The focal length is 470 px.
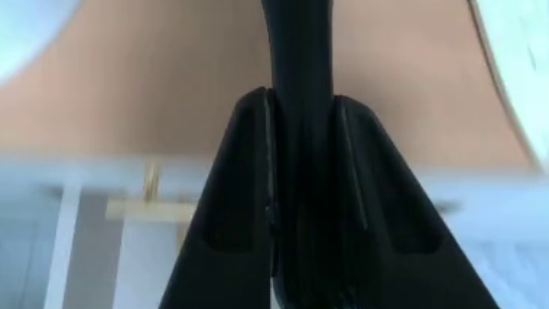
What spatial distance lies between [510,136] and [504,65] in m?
0.027

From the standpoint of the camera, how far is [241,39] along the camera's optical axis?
0.195 metres

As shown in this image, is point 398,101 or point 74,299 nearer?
point 398,101

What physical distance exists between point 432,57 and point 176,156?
0.111 metres

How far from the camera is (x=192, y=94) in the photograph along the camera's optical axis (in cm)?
18.7

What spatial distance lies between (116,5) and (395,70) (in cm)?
12.3

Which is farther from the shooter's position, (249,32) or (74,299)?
(74,299)

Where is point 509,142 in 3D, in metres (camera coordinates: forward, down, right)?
(0.178, -0.005, 0.088)

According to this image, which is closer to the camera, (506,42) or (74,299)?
(506,42)

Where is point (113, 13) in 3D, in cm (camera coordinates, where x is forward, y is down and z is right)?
(19.9, -6.2, -7.0)

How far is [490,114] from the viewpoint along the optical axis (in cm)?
18.2

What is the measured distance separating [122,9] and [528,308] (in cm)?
86.5

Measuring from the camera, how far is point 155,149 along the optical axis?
182 millimetres

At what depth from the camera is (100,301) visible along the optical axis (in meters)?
0.494

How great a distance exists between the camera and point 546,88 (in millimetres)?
175

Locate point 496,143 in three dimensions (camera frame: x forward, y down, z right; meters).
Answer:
(0.178, -0.004, 0.084)

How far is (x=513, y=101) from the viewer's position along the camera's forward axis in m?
0.174

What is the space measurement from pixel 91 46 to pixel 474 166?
0.162 meters

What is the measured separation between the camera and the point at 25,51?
194 mm

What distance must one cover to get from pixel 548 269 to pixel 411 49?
0.808 metres

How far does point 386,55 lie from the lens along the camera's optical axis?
0.192 metres
